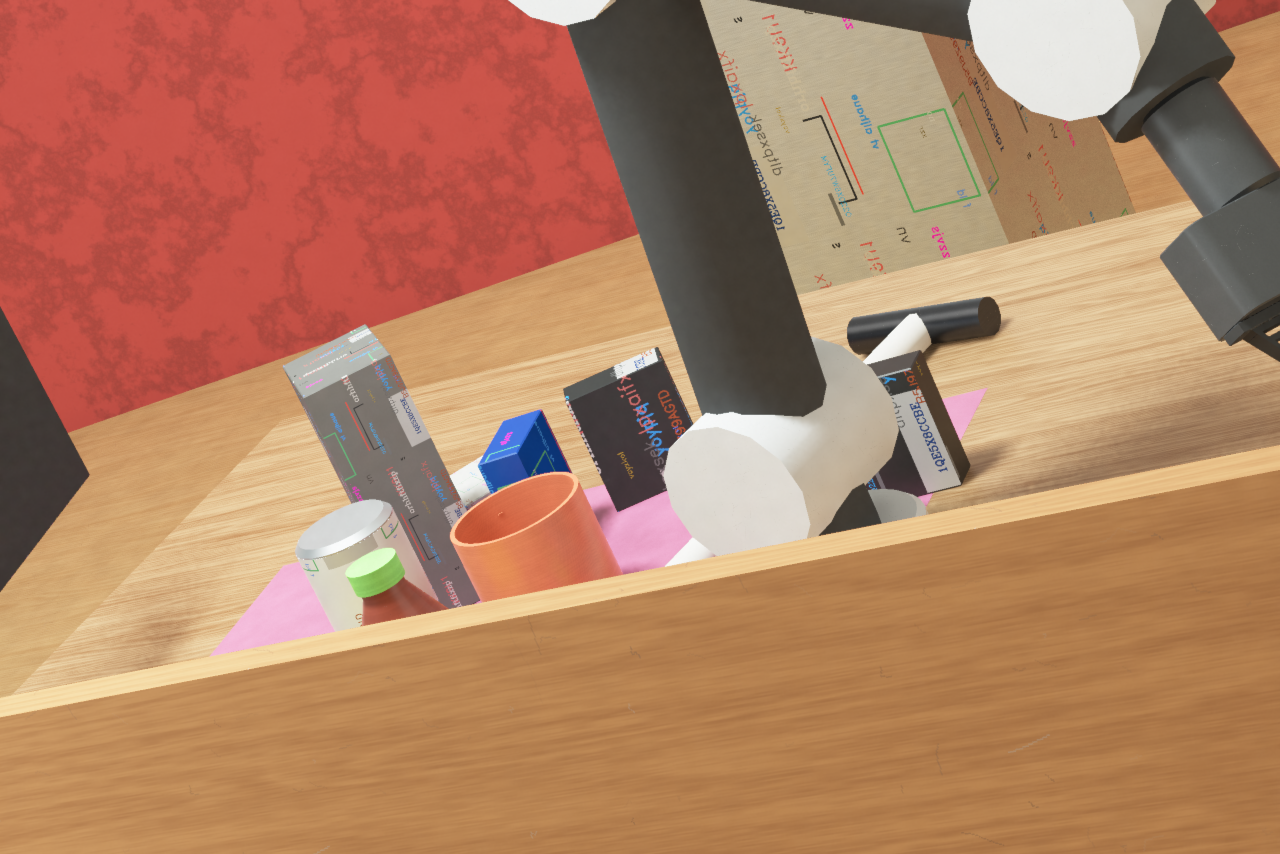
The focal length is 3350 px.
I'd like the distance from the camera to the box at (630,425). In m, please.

2.22

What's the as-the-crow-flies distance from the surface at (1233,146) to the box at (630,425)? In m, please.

0.63

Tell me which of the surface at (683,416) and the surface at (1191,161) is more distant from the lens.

surface at (683,416)

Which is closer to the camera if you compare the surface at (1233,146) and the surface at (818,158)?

surface at (1233,146)

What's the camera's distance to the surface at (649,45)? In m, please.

1.79

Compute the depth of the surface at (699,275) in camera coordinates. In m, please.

1.85

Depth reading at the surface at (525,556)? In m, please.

2.03

